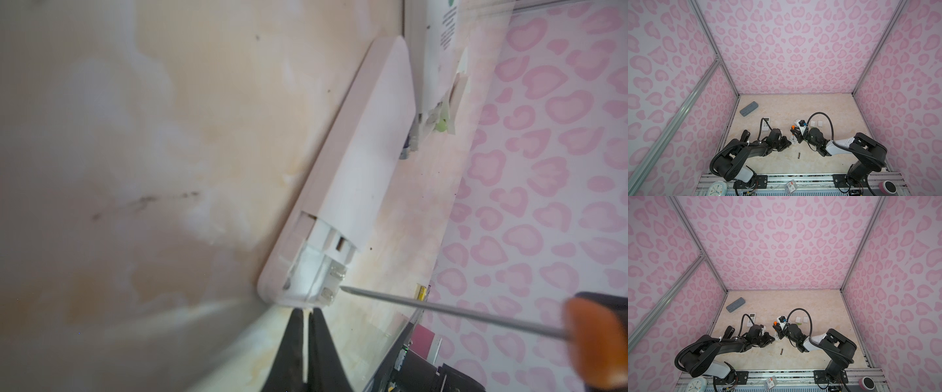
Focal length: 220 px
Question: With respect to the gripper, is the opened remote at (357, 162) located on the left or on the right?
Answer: right

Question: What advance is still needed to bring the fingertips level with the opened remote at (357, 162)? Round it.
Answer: 3 cm

